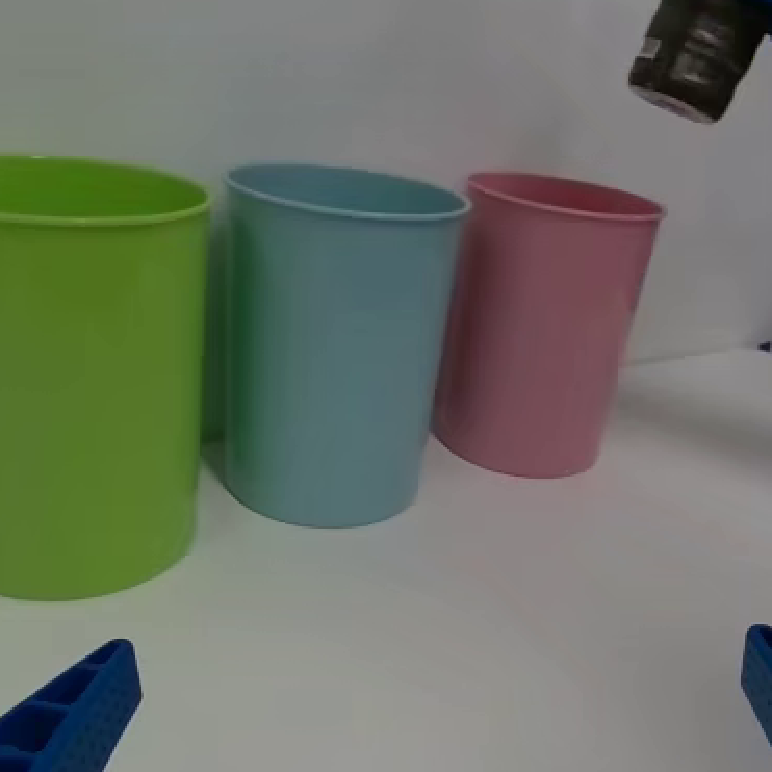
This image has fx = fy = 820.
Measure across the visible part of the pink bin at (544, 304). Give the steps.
Actual size ≈ 24.1 cm
Opposite edges: (511, 473), (570, 180)
Apparent size = √((570 - 511)² + (473 - 180)²) = 299 px
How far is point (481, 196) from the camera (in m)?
0.569
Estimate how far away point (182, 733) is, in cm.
37.5
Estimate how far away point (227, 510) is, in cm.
54.0
